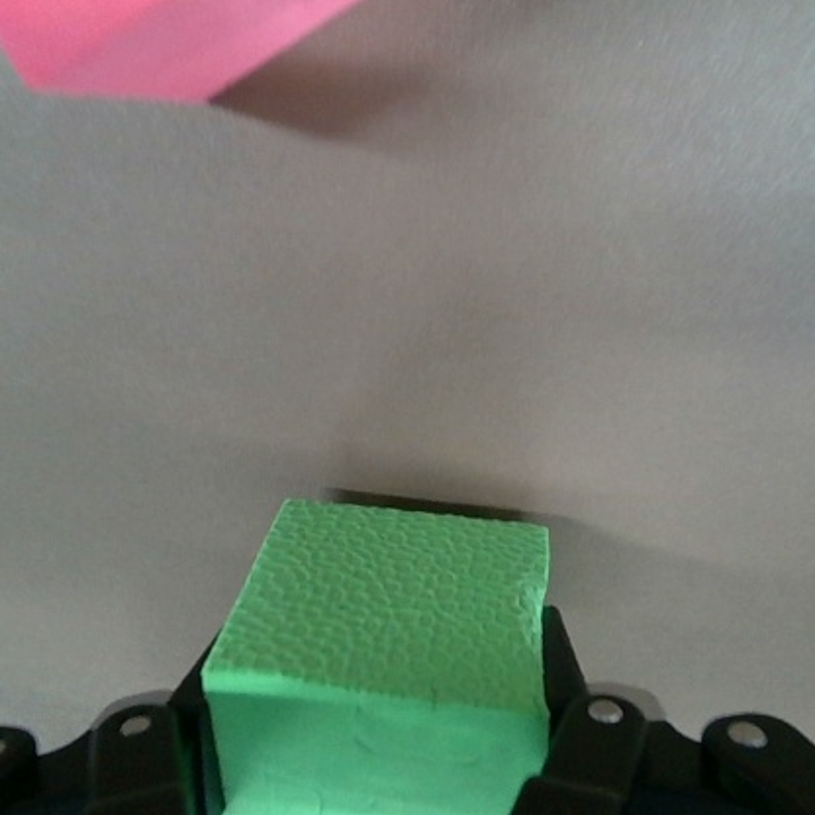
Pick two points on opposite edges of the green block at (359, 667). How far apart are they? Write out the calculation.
Actual span ≈ 5.4 cm
Opposite edges: (204, 667), (541, 667)
Span in pixels = 541 − 204 = 337 px
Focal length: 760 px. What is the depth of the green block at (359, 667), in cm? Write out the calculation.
Distance from the camera = focal length × actual span ÷ span in pixels = 760 × 5.4 ÷ 337 = 12.2 cm
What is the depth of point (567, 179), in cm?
15.8
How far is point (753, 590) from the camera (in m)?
0.181
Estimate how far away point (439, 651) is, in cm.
12.6
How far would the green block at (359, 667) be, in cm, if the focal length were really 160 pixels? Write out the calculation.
Distance from the camera = focal length × actual span ÷ span in pixels = 160 × 5.4 ÷ 337 = 2.6 cm
